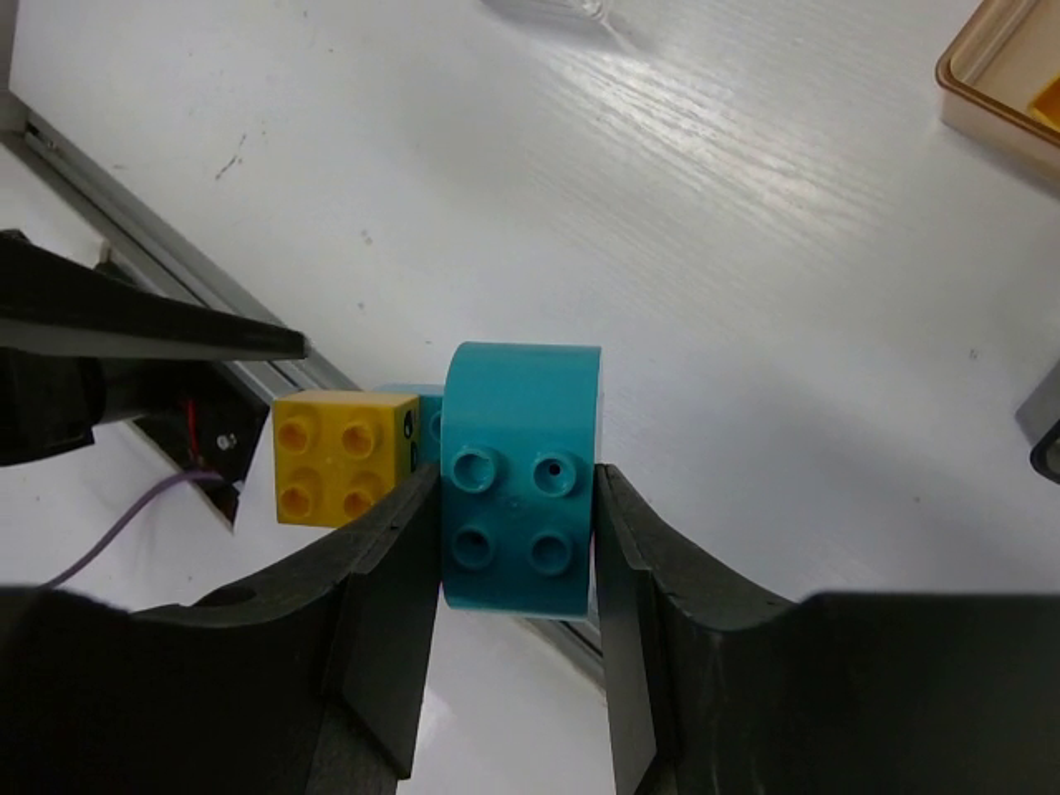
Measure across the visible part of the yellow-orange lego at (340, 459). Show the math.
Actual span ≈ 3.4 cm
Opposite edges: (275, 459), (418, 459)
Span in pixels = 418 − 275 = 143 px
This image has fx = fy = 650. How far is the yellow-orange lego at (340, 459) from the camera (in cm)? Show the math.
Depth = focal length × actual span ÷ span in pixels = 650 × 3.4 ÷ 143 = 15.5 cm
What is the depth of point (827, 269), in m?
0.266
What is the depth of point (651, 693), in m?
0.061
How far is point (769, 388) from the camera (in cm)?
28.5
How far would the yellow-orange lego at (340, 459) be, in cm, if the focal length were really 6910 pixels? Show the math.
Depth = focal length × actual span ÷ span in pixels = 6910 × 3.4 ÷ 143 = 164.3 cm
